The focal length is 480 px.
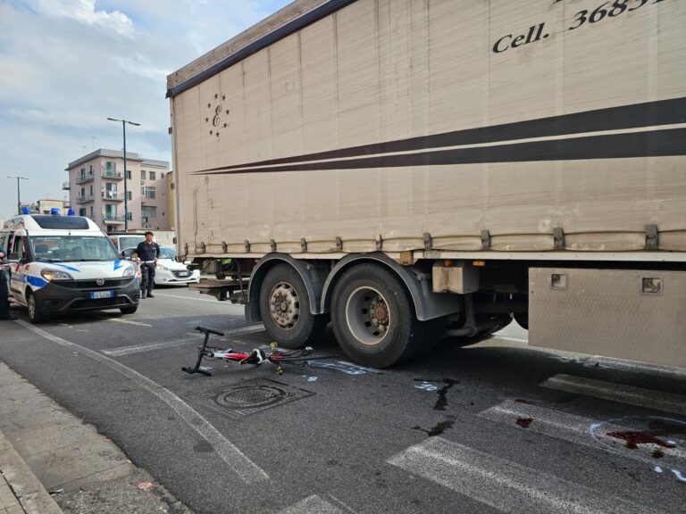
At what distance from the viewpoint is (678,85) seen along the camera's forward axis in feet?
11.4

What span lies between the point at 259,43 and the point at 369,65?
7.12 ft

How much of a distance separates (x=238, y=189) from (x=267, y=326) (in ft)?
6.93

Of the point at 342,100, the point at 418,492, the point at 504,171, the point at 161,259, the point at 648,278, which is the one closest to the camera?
the point at 418,492

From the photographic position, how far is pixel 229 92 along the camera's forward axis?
7355 mm

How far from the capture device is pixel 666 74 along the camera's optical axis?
3.53m

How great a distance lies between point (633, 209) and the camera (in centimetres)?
370

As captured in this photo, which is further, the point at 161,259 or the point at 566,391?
the point at 161,259

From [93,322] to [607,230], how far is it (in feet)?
30.3

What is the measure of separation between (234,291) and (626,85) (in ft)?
20.8

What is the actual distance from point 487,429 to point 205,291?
18.6 feet

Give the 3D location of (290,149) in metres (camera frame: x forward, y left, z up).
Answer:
(6.37, 0.70, 1.43)

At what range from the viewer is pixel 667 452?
11.0 ft

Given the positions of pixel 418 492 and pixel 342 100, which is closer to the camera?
pixel 418 492

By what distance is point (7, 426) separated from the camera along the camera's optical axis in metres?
4.07

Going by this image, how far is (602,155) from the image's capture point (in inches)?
151

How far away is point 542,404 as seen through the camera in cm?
438

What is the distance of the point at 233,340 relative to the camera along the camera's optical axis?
24.8 feet

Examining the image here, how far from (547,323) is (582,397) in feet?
3.13

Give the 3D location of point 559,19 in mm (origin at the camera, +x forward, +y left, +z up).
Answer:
(4055, -1837, 2019)

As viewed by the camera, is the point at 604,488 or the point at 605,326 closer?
the point at 604,488

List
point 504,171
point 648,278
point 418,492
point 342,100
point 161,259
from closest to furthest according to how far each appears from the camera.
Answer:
point 418,492
point 648,278
point 504,171
point 342,100
point 161,259

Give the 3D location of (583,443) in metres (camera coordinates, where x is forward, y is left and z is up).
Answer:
(3.53, -1.78, -1.37)
